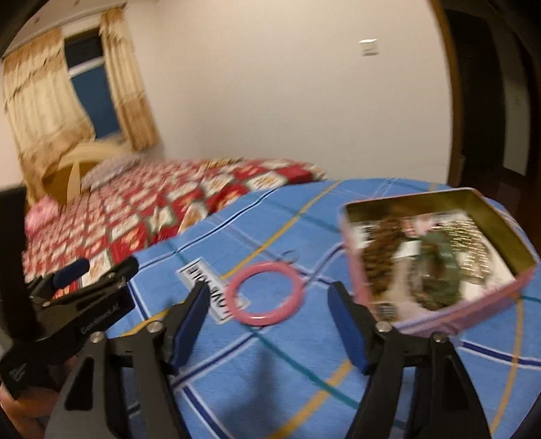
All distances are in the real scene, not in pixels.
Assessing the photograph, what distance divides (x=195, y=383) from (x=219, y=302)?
0.090 meters

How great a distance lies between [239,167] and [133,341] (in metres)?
0.548

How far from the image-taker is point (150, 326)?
2.67 inches

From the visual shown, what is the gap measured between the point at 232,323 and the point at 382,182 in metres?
0.313

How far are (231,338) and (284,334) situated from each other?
0.151 ft

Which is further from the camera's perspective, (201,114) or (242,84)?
(201,114)

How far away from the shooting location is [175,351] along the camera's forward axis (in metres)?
0.061

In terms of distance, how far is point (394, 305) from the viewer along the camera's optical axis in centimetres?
15.2

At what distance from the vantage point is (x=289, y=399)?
107mm

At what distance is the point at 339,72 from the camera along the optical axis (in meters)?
0.999

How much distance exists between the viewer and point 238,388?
11.7cm

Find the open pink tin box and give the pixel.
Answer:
(442, 318)

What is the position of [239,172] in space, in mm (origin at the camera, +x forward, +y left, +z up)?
(531, 78, 122)

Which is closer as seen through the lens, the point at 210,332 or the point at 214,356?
the point at 214,356

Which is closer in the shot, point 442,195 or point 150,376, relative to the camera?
point 150,376

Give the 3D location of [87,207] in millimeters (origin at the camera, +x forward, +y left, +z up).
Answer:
(833, 989, 85)

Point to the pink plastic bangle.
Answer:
(265, 293)

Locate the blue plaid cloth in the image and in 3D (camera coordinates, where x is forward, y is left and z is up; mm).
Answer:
[307,371], at (124, -28, -110)

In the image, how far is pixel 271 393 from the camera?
11.2 cm

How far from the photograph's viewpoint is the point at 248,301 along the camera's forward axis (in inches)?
7.71
